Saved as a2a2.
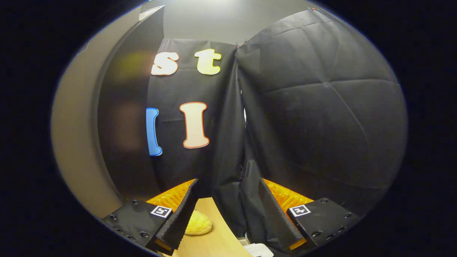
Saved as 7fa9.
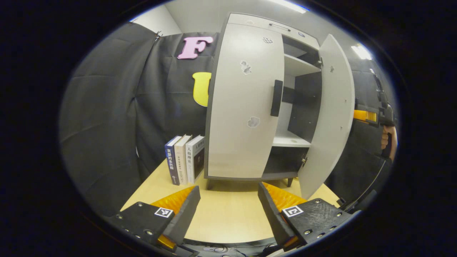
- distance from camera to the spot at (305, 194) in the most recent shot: 174 millimetres
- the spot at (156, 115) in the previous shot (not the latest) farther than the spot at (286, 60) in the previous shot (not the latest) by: 177 millimetres
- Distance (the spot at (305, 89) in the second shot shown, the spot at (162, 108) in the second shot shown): 466 millimetres
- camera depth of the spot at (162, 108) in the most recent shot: 365 millimetres
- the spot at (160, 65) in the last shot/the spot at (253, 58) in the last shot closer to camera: The spot at (253, 58) in the last shot
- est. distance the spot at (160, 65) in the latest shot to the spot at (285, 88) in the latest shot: 458 millimetres
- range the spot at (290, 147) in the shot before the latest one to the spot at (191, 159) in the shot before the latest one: 561 millimetres
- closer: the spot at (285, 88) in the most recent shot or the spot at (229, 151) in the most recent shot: The spot at (229, 151) in the most recent shot
